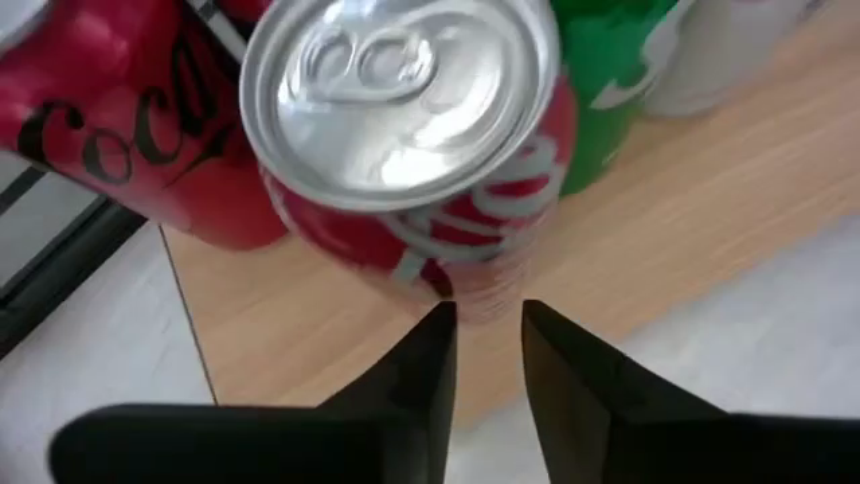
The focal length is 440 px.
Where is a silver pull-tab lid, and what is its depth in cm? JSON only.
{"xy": [393, 85], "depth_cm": 7.0}
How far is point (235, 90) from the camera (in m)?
0.135
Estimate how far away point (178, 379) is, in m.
0.232
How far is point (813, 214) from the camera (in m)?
0.172
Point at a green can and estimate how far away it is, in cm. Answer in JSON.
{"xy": [620, 32], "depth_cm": 9.7}
